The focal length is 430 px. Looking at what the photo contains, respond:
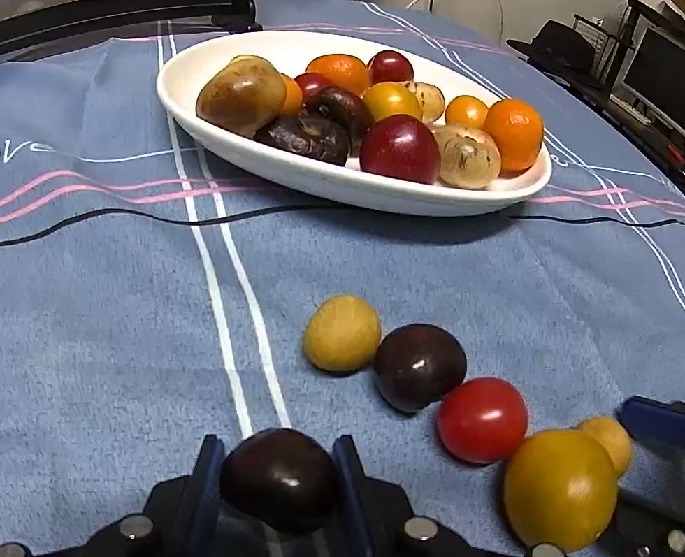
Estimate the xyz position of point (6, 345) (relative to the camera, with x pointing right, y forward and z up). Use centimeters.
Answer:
(-12.3, 12.2, -2.1)

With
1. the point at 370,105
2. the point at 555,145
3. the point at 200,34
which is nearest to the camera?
the point at 370,105

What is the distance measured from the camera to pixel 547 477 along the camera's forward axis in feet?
0.354

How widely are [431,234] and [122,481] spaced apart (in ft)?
0.571

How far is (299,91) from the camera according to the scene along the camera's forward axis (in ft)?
0.738

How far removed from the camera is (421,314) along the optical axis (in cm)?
17.5

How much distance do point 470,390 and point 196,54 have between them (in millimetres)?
276

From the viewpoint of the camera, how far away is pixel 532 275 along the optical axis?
208 mm

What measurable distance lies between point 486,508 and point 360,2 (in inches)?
26.96

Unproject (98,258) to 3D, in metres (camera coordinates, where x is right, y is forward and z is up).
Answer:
(-0.100, 0.158, 0.011)

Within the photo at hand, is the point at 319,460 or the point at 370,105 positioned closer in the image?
the point at 319,460

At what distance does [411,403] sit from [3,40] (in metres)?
0.503

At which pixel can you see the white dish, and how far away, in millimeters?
(347, 181), 173 millimeters

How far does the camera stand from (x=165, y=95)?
200 millimetres

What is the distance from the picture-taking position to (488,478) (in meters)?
0.130

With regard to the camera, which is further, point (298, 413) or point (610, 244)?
point (610, 244)

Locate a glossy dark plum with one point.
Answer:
[280, 479]

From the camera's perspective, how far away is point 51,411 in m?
0.111

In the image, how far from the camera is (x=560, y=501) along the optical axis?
101mm
